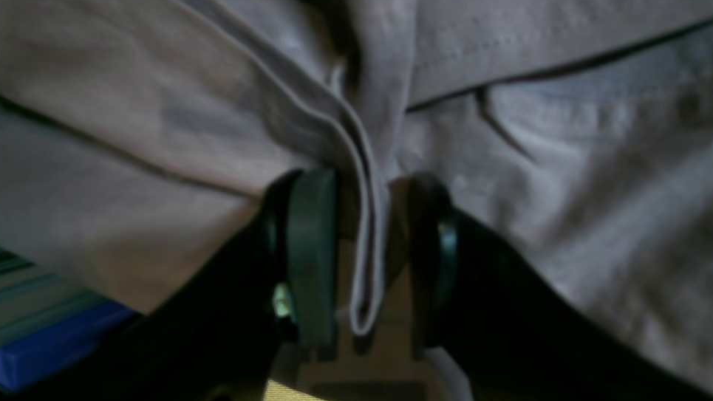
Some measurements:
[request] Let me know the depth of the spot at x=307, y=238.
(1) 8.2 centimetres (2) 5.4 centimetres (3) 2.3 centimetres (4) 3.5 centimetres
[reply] 1
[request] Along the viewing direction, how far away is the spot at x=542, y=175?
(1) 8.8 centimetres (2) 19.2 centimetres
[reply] 1
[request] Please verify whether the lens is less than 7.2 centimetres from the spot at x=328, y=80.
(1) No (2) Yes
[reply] 1
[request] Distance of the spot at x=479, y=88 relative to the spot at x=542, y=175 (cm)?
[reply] 2.4 centimetres.
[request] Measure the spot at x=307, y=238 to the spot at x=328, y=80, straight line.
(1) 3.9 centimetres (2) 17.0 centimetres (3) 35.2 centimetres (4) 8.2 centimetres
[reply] 1
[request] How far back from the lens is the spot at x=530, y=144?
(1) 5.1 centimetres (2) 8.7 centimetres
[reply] 2
